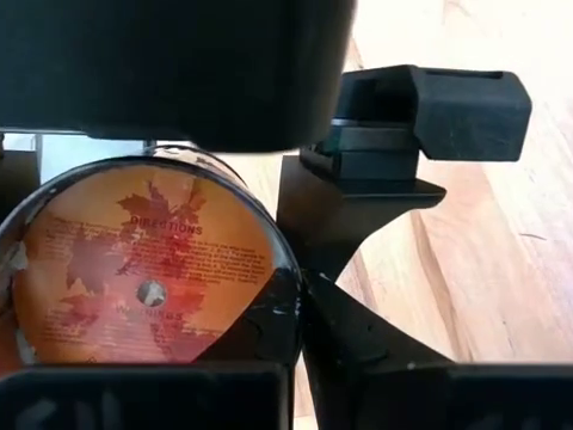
- How long would a straight line from the spot at (273, 169) to the round label at pixel (141, 281) be?
- 23.7 cm
- What is the Euclidean distance between the spot at (201, 343) and the spot at (535, 274)?
- 21.4 cm
- Compute the norm of the vector from the spot at (251, 268) to the spot at (233, 331).
- 4.4 cm
- how much farther is the spot at (529, 239) compared to the round label at pixel (141, 281)
- 13.5 cm
